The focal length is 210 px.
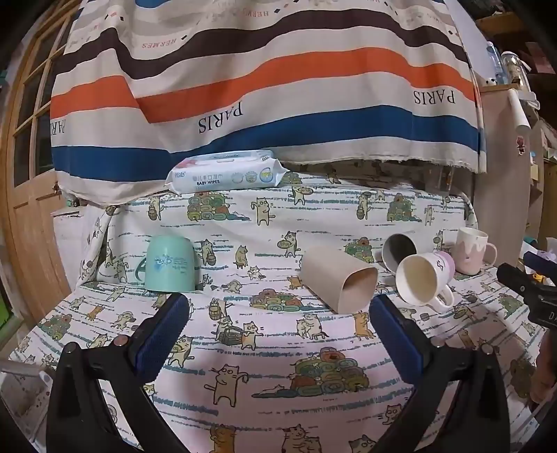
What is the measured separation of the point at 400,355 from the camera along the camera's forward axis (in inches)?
2.64

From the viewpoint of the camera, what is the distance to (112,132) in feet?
0.89

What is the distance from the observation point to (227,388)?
0.519 ft

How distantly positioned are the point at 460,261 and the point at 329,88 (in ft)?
1.52

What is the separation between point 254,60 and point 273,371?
0.54m

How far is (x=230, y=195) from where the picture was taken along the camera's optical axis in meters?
0.36

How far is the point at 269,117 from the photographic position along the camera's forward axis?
0.39 metres

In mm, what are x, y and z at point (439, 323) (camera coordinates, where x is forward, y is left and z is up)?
(214, -225, -126)

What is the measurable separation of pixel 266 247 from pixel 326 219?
124mm

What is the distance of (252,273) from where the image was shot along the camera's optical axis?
0.39 meters

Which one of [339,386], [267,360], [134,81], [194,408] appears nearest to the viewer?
[194,408]

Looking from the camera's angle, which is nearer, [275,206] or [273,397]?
[273,397]

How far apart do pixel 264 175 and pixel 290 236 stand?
4.82 inches

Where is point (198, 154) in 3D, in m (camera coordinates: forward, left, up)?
(0.432, 0.175, 0.173)

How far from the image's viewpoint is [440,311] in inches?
9.20

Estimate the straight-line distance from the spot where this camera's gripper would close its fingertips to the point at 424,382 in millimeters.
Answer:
100

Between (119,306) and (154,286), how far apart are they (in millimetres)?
75

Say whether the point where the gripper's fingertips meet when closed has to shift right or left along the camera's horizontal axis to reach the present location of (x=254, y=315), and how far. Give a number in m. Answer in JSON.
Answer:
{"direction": "left", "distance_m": 0.029}

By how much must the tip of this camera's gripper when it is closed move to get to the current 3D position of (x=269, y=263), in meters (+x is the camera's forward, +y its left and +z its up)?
(0.275, 0.015, -0.024)

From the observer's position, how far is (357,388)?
0.15 meters

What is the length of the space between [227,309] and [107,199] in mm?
307

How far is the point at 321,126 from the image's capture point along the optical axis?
0.39 metres

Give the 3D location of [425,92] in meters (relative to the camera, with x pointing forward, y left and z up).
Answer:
(0.343, -0.363, 0.344)

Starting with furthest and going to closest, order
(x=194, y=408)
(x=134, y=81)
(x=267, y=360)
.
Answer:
(x=134, y=81)
(x=267, y=360)
(x=194, y=408)

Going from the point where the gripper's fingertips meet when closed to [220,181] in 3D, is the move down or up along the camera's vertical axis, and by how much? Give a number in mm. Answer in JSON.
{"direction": "up", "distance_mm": 123}

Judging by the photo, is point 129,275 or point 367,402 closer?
point 367,402
